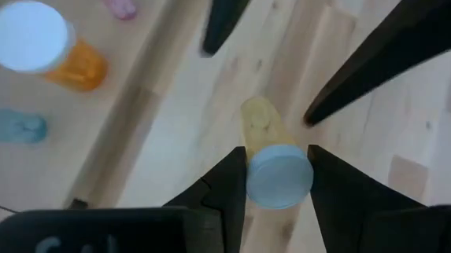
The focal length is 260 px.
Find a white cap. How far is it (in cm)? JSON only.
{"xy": [37, 38], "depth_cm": 15.4}
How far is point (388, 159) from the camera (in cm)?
29.1
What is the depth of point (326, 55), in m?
0.30
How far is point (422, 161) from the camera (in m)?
0.30
